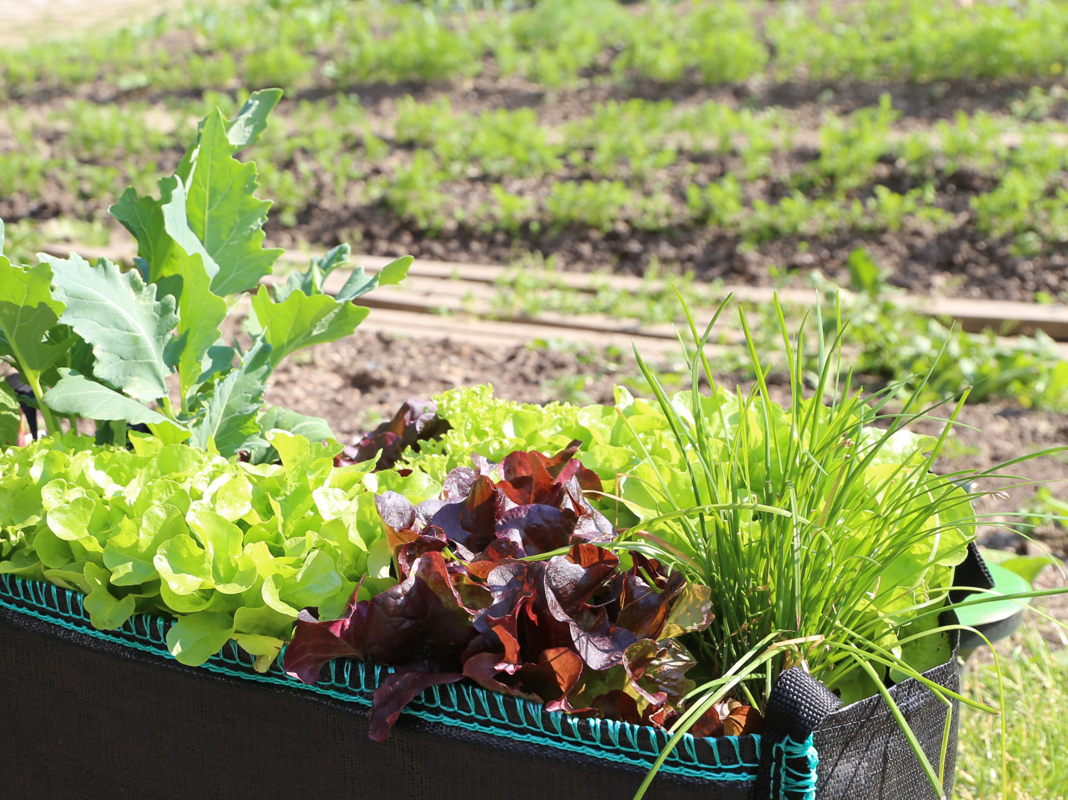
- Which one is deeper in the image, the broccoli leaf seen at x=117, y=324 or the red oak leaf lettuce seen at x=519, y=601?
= broccoli leaf
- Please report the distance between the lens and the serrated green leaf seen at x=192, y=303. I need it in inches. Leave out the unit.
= 33.8
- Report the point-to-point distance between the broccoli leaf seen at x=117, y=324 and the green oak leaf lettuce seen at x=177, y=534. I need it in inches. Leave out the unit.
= 5.4
